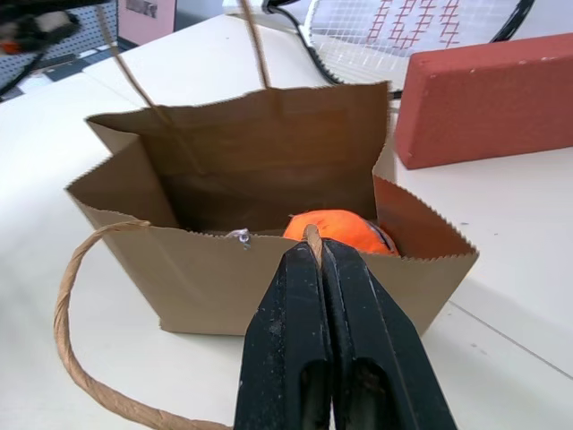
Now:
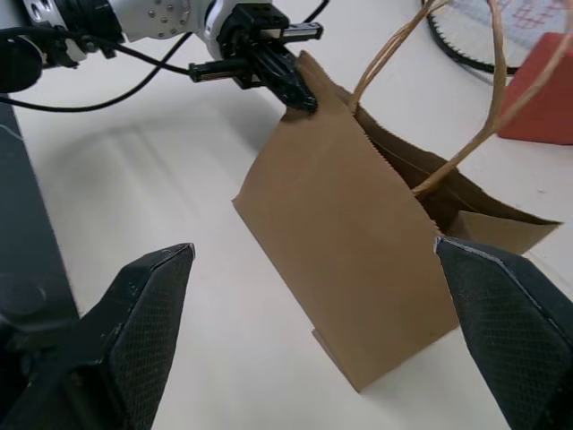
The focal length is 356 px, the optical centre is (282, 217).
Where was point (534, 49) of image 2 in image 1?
[405, 75]
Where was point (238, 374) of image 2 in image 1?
out of view
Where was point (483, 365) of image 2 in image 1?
on the gripper
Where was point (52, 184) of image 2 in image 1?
out of view
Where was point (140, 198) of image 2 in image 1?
out of view
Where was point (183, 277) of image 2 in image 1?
on the gripper
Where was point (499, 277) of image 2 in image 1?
on the gripper
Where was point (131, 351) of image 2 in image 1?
on the gripper
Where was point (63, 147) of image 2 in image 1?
out of view
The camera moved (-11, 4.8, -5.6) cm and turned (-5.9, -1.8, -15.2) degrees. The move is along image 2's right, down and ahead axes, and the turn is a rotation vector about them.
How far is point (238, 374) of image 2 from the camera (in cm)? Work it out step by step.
In image 1: out of view, so can't triangulate
Depth ≈ 25.1 cm
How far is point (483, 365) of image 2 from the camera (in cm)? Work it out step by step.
In image 1: it moves with the camera, so can't triangulate
Depth ≈ 7.9 cm
